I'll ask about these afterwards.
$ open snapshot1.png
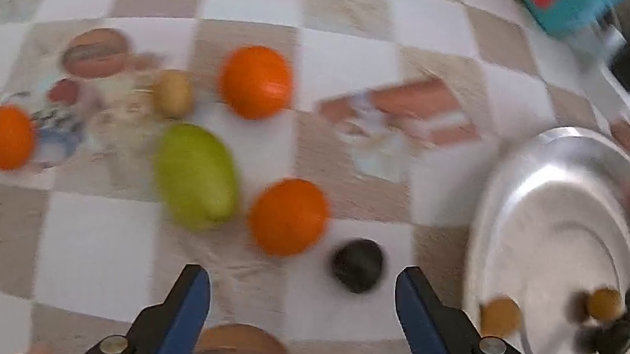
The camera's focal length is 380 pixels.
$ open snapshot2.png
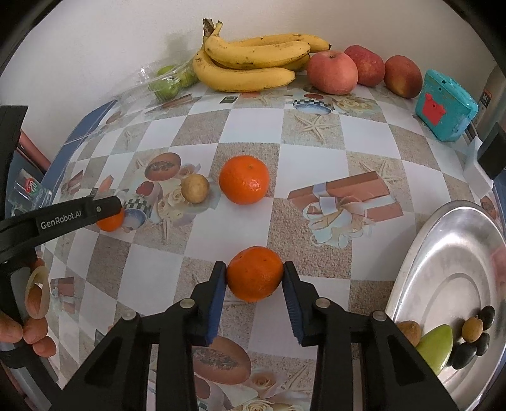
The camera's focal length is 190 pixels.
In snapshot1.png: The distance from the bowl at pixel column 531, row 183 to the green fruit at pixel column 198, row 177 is 7.9 inches.
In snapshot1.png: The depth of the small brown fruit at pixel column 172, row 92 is 7.2 inches.
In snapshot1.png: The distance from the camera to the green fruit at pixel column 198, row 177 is 6.1 inches.
